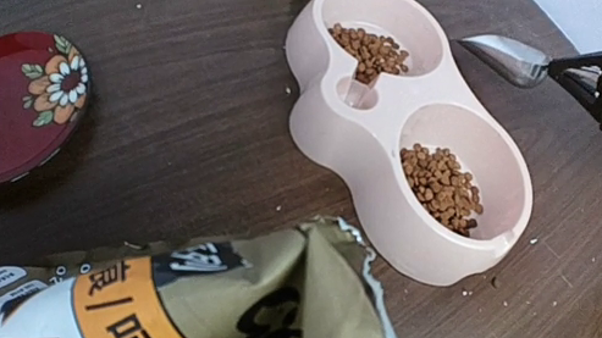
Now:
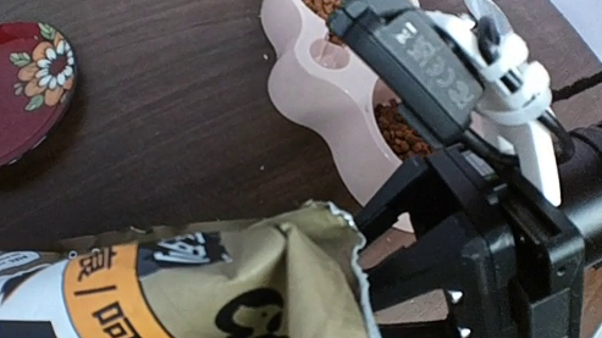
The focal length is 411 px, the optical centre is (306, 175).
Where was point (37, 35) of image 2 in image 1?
[51, 48]
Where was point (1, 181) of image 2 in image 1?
[2, 197]
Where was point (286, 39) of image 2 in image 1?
[312, 73]
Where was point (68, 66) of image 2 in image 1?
[82, 83]
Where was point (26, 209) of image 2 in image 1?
[25, 230]
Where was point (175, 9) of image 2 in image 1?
[197, 33]
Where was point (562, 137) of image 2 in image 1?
moved
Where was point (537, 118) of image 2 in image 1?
moved
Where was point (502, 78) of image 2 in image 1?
moved
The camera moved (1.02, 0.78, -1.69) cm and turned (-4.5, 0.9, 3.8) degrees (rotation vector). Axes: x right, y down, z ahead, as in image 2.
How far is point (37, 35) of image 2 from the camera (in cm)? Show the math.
In image 1: (51, 48)
Lens distortion: too large to triangulate
Estimated depth ≈ 31.0 cm
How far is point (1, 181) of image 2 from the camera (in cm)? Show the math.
In image 1: (2, 197)
Lens distortion: too large to triangulate
Estimated depth ≈ 26.8 cm
